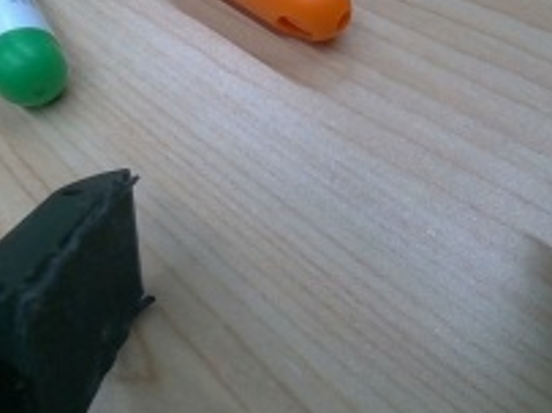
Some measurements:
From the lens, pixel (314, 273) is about 10.6 centimeters away.
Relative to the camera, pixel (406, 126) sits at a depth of 11.8 centimeters.
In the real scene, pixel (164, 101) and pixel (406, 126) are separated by 5.0 centimeters, point to point.
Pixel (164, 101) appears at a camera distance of 12.3 centimeters.
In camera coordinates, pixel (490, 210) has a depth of 11.0 centimeters.
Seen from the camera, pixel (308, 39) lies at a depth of 12.8 centimeters.
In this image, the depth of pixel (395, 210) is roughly 11.1 centimeters.
